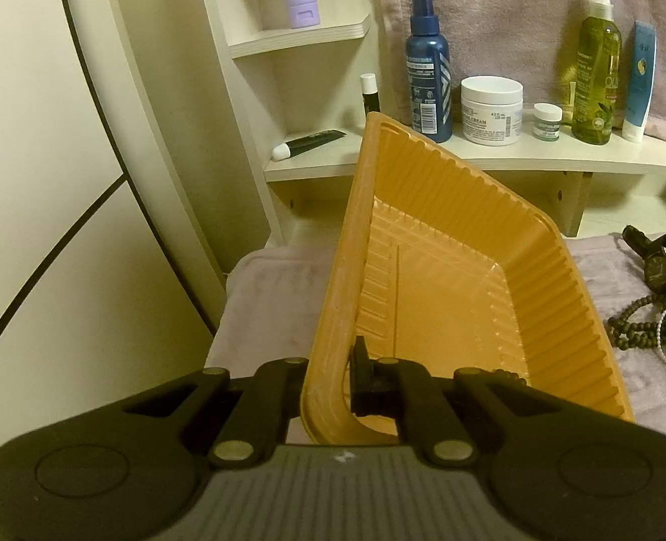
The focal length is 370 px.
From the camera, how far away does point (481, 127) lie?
0.319 m

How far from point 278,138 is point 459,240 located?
0.224 m

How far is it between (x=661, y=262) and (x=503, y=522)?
0.371 metres

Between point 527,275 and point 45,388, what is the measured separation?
494 millimetres

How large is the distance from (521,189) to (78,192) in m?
0.535

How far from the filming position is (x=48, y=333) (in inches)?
12.27

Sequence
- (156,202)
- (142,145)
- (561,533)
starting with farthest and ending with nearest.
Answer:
(156,202) → (142,145) → (561,533)

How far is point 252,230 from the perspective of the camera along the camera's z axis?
21.41 inches

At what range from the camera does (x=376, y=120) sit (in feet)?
0.874

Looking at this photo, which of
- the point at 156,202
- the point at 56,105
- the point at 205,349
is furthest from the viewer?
the point at 205,349

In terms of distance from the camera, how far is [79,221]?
0.365 metres

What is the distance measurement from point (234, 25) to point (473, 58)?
23.6cm

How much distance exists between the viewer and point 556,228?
0.301 meters

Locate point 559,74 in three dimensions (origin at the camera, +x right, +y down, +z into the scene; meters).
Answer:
(0.241, -0.207, 0.306)

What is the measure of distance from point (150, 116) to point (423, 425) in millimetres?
463

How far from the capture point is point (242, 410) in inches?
2.98

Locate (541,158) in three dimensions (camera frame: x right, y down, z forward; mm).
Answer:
(197, -105, 304)

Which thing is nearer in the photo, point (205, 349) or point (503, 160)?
point (503, 160)

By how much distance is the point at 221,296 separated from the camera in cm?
61.1

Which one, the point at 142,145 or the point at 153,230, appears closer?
the point at 142,145

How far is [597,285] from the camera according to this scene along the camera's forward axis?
0.975 feet

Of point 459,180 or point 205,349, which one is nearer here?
point 459,180

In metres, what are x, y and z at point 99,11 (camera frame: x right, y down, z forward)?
(-0.276, -0.296, 0.293)
